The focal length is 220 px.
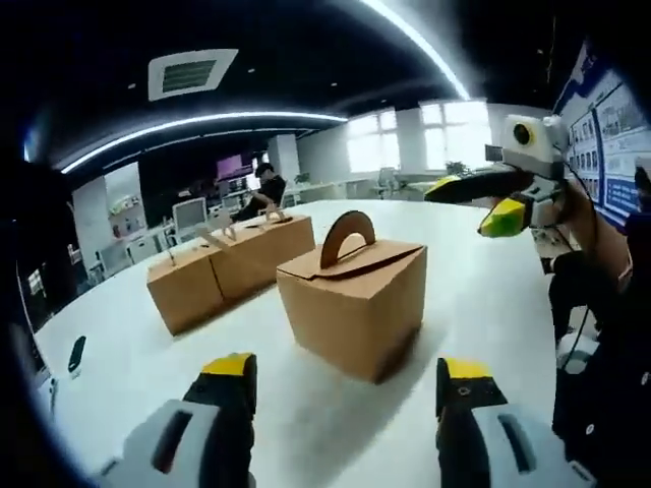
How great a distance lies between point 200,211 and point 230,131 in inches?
124.28

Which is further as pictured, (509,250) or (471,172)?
(509,250)

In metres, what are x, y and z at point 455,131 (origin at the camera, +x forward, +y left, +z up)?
(3.403, -2.349, 2.671)

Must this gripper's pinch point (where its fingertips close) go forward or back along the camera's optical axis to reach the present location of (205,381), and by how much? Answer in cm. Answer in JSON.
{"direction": "back", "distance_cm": 5.6}

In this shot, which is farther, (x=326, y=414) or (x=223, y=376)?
(x=326, y=414)

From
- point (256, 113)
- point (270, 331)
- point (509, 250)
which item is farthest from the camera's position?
point (256, 113)

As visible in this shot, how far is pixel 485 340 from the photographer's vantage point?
16.3cm

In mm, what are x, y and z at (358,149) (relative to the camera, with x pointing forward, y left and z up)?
(4833, -422, 2752)

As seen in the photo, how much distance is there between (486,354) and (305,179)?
14.968ft

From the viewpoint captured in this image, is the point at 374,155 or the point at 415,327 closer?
the point at 415,327

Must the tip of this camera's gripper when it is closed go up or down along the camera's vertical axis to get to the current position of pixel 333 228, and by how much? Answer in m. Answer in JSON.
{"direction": "up", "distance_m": 0.074}

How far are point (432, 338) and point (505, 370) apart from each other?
3.17 inches

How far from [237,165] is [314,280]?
10.684 ft

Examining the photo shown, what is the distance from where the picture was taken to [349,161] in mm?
5087

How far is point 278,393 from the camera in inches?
5.71

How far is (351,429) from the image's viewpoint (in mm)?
113

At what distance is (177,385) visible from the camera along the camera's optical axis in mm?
139

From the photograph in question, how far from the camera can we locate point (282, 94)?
2795 millimetres

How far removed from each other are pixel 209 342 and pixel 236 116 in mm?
4366

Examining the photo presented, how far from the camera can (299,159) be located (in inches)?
234.73

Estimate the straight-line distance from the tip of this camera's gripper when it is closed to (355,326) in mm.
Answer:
16

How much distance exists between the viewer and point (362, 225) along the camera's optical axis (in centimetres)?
17.5

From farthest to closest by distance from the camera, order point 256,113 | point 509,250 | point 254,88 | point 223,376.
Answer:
1. point 256,113
2. point 254,88
3. point 509,250
4. point 223,376

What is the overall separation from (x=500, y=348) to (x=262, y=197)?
8.389 feet

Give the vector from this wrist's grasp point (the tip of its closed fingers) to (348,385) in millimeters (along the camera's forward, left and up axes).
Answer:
(25, -8, -48)

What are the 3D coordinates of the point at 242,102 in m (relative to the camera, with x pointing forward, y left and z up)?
(2.607, 1.672, 2.681)

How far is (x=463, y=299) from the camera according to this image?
23.0cm
